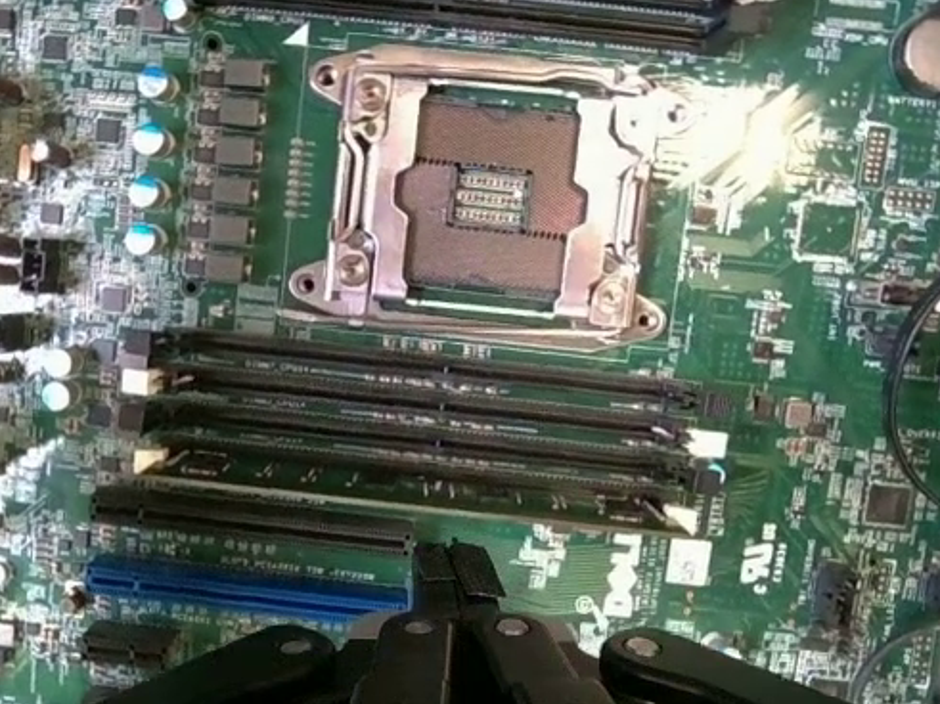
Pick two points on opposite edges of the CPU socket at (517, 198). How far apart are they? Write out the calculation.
Physical size ≈ 8.1 cm
Opposite edges: (338, 180), (643, 212)
Apparent size = √((643 - 338)² + (212 - 180)²) = 307 px
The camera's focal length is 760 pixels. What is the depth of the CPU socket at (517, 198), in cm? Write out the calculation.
Depth = focal length × physical size / apparent size = 760 × 8.1 / 307 = 20.1 cm
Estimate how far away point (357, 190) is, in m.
0.202
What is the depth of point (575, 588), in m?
0.214
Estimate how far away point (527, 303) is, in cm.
20.5
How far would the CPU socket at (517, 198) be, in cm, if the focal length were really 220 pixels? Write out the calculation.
Depth = focal length × physical size / apparent size = 220 × 8.1 / 307 = 5.8 cm
